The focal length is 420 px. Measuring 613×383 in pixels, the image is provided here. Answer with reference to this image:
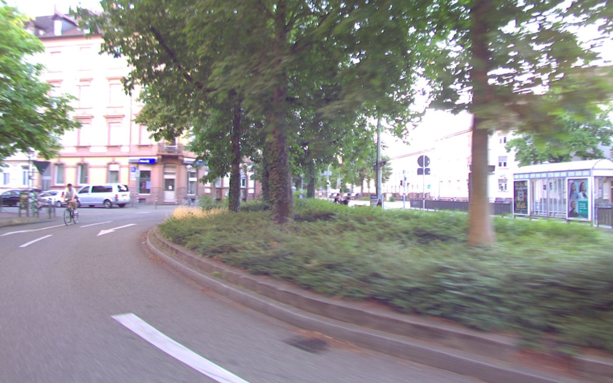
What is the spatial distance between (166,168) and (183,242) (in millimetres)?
31249

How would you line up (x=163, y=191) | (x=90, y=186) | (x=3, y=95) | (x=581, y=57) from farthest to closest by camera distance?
(x=163, y=191), (x=90, y=186), (x=3, y=95), (x=581, y=57)

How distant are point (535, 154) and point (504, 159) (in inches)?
247

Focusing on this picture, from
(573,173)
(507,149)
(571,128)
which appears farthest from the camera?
(507,149)

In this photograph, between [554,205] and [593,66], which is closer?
[593,66]

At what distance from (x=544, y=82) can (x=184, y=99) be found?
9922 mm

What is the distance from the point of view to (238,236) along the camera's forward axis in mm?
9125

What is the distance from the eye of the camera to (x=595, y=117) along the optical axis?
213 inches

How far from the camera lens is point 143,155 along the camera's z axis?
127 feet

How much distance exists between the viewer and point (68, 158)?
4079 centimetres

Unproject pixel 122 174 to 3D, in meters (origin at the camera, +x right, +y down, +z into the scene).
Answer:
(-17.16, -1.59, 39.51)

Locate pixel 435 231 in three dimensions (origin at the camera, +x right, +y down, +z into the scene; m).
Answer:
(2.50, 0.75, 8.04)

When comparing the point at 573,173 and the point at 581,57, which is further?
the point at 573,173

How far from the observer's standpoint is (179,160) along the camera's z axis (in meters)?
38.2

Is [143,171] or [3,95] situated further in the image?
[143,171]

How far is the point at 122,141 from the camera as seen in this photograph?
39606 millimetres

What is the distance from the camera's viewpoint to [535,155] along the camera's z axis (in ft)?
159

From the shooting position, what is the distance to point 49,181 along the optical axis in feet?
137

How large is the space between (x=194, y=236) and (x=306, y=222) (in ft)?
9.54

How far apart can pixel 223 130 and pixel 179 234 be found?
9.27 metres

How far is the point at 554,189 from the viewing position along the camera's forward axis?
64.1 feet

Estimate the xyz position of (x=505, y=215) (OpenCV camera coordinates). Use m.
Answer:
(11.30, 1.30, 23.32)

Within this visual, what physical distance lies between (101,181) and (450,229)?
38.9m
